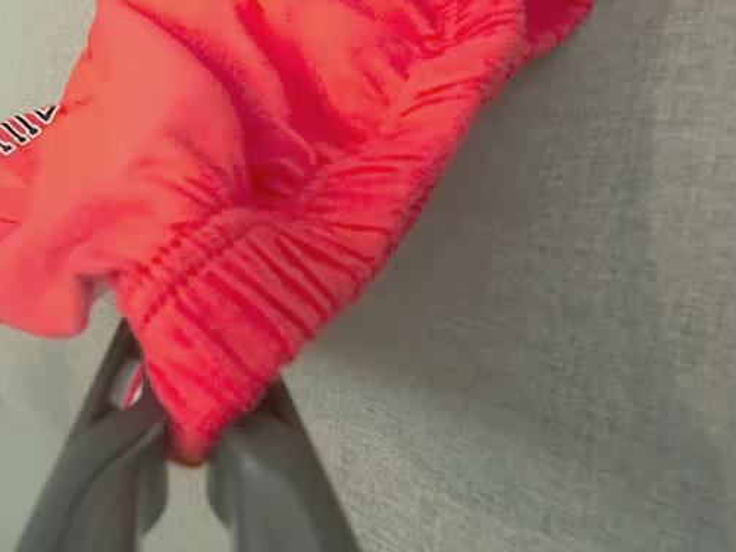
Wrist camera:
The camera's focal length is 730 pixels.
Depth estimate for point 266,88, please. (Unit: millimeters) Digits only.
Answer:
134
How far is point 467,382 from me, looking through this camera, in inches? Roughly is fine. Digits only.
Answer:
7
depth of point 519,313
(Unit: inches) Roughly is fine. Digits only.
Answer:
7
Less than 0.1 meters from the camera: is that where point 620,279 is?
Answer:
No
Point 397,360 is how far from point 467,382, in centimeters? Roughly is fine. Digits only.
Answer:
2
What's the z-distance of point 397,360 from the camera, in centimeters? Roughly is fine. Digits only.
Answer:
19
